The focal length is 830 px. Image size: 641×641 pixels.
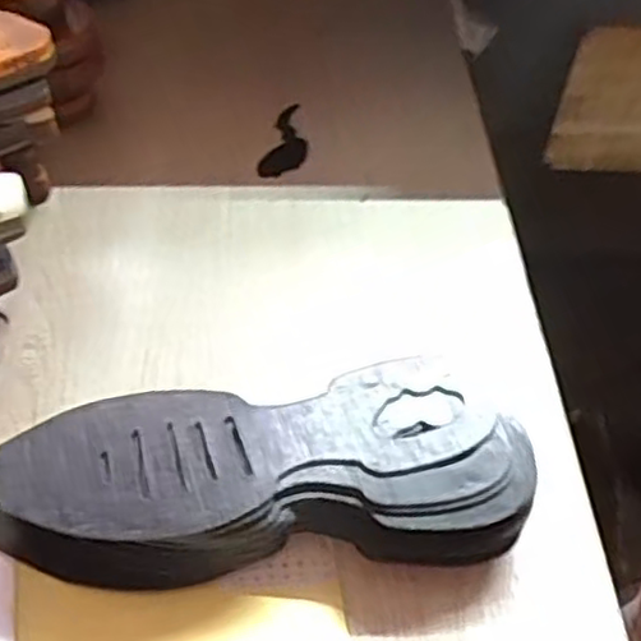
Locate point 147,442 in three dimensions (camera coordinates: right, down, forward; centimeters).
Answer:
(-10.0, 7.0, 46.7)

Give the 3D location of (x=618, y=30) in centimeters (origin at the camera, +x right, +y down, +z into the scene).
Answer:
(39.6, -38.8, 114.9)

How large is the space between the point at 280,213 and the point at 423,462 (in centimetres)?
28.3

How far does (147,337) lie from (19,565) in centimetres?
18.9

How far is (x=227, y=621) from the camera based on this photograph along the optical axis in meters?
0.447

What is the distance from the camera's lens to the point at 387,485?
0.457m

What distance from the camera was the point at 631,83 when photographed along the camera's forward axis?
121.1 centimetres

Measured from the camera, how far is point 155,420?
47.5 centimetres

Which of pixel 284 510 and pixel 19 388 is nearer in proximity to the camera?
pixel 284 510

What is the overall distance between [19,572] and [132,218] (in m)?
0.313

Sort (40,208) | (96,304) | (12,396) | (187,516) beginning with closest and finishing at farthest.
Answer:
1. (187,516)
2. (12,396)
3. (96,304)
4. (40,208)

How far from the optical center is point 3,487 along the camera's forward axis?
443 millimetres

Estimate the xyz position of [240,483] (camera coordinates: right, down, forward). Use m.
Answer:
(-0.044, 0.090, 0.451)

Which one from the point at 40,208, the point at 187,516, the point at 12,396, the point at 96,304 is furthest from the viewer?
the point at 40,208

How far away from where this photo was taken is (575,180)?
136.5 cm

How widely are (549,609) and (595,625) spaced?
0.081 ft

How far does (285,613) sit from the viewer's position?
0.452 metres

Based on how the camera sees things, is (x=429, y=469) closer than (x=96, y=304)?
Yes

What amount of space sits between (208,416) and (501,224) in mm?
304

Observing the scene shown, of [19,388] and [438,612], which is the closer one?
[438,612]

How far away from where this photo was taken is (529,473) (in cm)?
47.0

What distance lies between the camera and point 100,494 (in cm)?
44.7

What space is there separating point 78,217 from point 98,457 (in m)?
0.281
